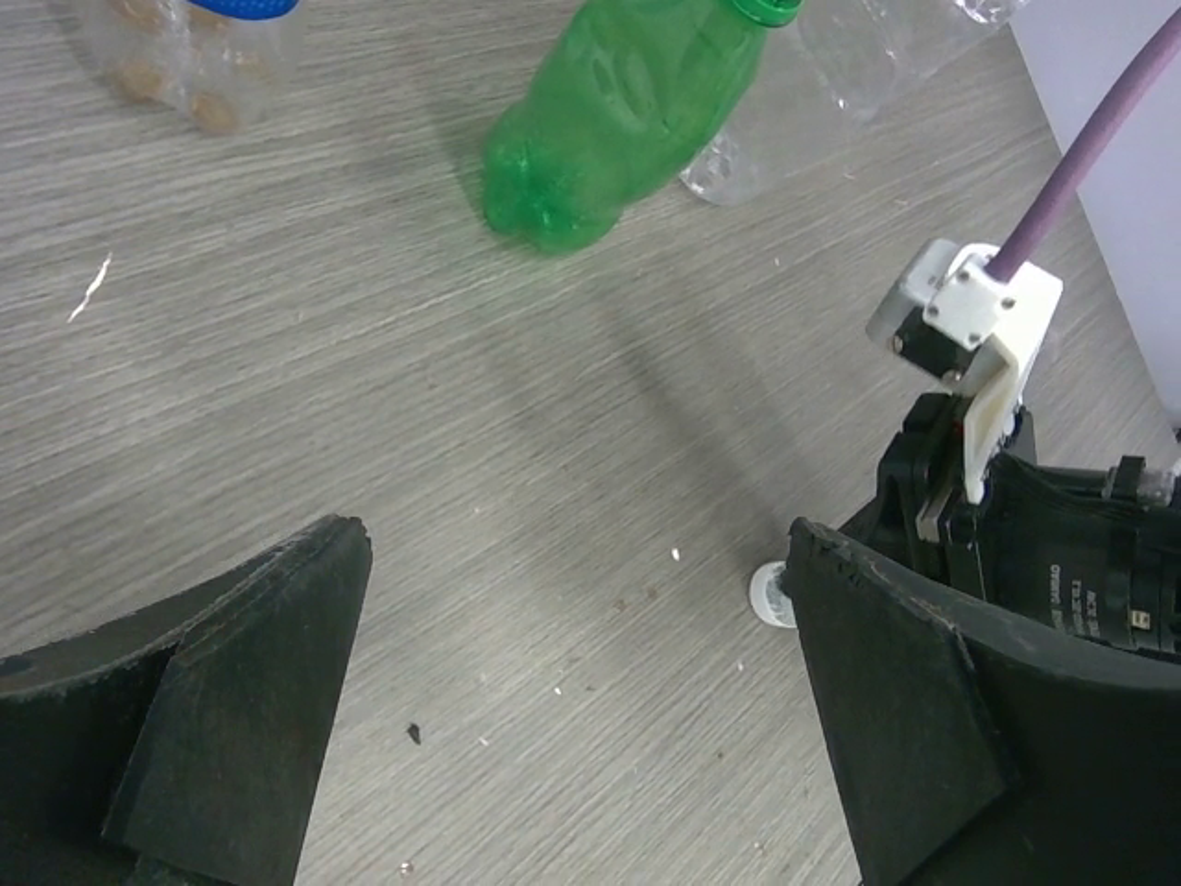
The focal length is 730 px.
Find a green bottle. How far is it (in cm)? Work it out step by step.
Pixel: (641, 82)
Edge pixels: (556, 48), (697, 151)
Span in pixels = sqrt((697 - 556)^2 + (151 - 48)^2) = 175 px
Physical span: about 5.6 cm
Depth = focal length * physical span / span in pixels = 730 * 5.6 / 175 = 23.4 cm
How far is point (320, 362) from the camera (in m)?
0.26
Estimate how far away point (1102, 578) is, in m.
0.23
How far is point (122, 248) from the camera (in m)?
0.23
